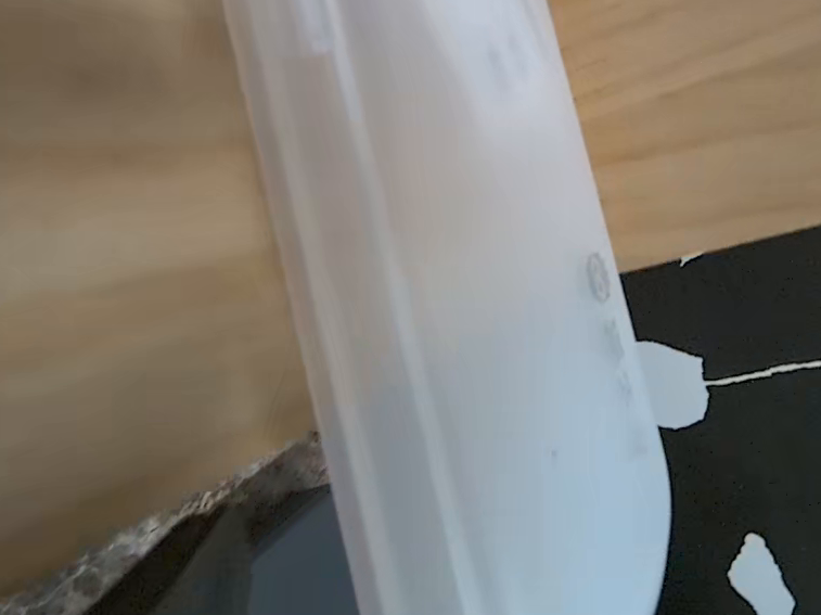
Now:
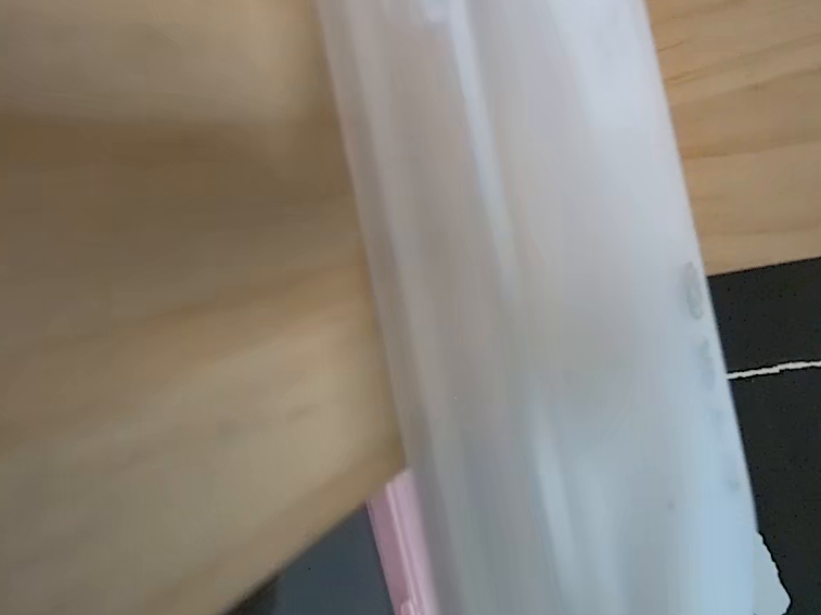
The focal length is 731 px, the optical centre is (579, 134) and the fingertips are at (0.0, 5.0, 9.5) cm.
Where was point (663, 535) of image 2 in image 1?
[562, 494]
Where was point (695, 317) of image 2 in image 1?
[600, 300]
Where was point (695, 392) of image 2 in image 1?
[600, 368]
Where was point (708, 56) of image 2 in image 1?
[626, 70]
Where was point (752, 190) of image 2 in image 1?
[668, 188]
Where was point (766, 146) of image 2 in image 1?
[679, 148]
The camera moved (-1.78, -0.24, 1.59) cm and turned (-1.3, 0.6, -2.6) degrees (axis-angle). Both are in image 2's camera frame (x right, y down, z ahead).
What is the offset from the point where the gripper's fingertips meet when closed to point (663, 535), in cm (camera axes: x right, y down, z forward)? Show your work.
Match in image 1: (562, 494)
Lens distortion: small
Without the rotation = (562, 494) rotated by (1.3, -0.6, 2.6) degrees = (539, 472)
Shift in x = 539 - 663 = -124 px
Pixels from centre = 539 - 579 = -40 px
Depth = (focal length · move right - pixels from centre · move ahead) / shift = (731 · (-1.78) - (-40) · 1.59) / (-124) = (-1301.18 - (-63.6)) / (-124) = -1237.58 / (-124) = 10.0 cm
Right of the camera ≈ 1.2 cm
Down from the camera ≈ 5.1 cm
Offset = (right, down, depth) - fingertips = (1.2, 5.1, 10.0) - (0.0, 5.0, 9.5) = (1.2, 0.1, 0.5) cm
Is that point where the fingertips would close? yes
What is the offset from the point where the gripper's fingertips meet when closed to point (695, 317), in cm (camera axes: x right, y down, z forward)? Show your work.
Match in image 1: (600, 300)
Lens distortion: small
Without the rotation = (600, 300) rotated by (1.3, -0.6, 2.6) degrees = (585, 283)
Shift in x = 585 - 695 = -110 px
Pixels from centre = 585 - 579 = 6 px
Depth = (focal length · move right - pixels from centre · move ahead) / shift = (731 · (-1.78) - 6 · 1.59) / (-110) = (-1301.18 - 9.54) / (-110) = -1310.72 / (-110) = 11.9 cm
Right of the camera ≈ 1.9 cm
Down from the camera ≈ 2.8 cm
Offset = (right, down, depth) - fingertips = (1.9, 2.8, 11.9) - (0.0, 5.0, 9.5) = (1.9, -2.2, 2.4) cm
Is that point where the fingertips would close? no
